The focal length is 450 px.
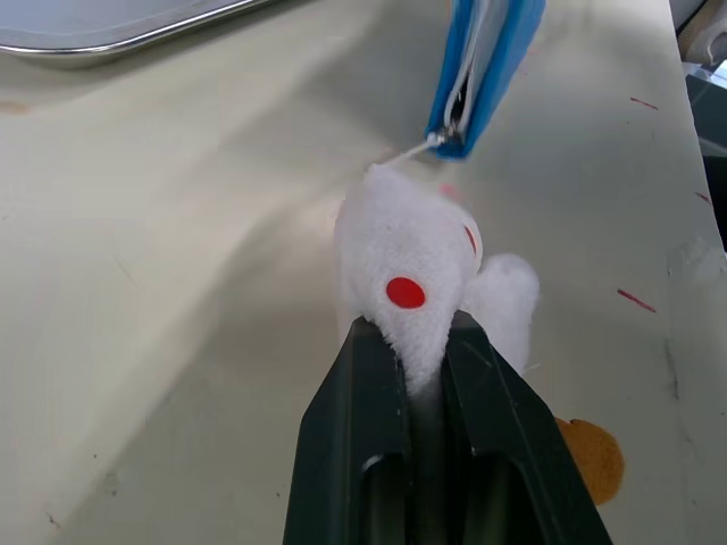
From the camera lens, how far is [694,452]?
140 mm

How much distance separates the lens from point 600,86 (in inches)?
11.90

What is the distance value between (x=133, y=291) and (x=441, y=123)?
0.458 feet

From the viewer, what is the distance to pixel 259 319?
0.443 feet

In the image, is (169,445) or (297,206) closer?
(169,445)

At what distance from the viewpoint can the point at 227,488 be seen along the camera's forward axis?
10.6 cm

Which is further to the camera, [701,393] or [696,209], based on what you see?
[696,209]

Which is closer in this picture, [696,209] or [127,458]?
[127,458]

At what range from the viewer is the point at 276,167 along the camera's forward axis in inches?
7.07

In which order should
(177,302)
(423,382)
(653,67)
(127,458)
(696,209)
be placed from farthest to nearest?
(653,67) > (696,209) > (177,302) > (127,458) > (423,382)

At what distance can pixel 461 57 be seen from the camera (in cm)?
17.1

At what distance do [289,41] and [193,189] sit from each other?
130 mm

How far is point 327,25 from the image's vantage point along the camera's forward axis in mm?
268

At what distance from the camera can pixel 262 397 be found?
12.0 cm

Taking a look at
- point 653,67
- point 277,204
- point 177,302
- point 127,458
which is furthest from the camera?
point 653,67

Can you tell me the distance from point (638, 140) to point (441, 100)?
0.499 feet

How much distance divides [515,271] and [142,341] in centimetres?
10.1

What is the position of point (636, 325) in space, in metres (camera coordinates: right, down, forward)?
(0.104, 0.021, 0.170)

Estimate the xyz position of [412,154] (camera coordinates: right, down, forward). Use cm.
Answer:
(2.2, -5.3, 20.1)

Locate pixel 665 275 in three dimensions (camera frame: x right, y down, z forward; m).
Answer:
(0.130, 0.002, 0.192)

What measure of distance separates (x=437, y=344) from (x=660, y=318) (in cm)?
14.8

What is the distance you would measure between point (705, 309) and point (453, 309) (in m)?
0.16

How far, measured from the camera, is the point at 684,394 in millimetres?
154
